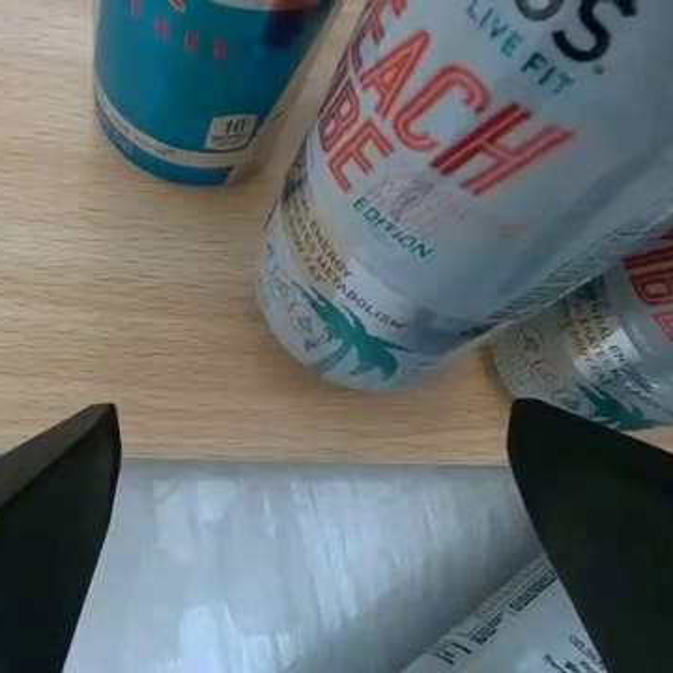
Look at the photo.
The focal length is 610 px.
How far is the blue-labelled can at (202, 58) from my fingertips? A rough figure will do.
0.08m away.
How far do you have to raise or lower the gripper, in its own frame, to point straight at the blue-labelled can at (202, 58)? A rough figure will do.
Go 0.06m up.
